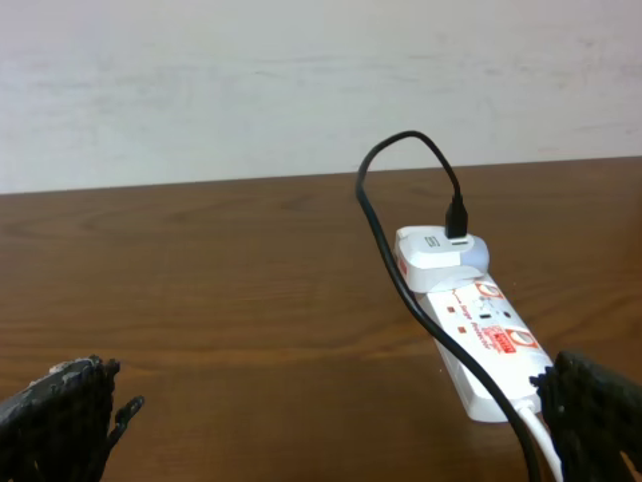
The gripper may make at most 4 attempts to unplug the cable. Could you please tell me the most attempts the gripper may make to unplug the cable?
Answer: The gripper may make at most 4 attempts.
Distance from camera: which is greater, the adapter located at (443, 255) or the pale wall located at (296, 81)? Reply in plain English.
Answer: The pale wall lies farther out.
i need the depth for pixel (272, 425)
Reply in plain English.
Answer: Around 0.278 m.
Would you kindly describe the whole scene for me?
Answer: A white power strip with red markings lies on a brown wood-grain surface, with a white plug-in adapter at one end and a black cable looping up from it. A pale wall is in the background. Dark gripper fingers show at the lower left and lower right edges.
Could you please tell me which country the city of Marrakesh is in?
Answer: It is in Morocco.
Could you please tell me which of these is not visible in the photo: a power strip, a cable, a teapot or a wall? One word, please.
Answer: Teapot
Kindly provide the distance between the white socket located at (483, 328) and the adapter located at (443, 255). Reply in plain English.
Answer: approx 0.063 m
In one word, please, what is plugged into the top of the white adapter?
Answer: Cable
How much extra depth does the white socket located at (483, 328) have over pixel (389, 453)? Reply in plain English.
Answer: Around 0.051 m deeper.
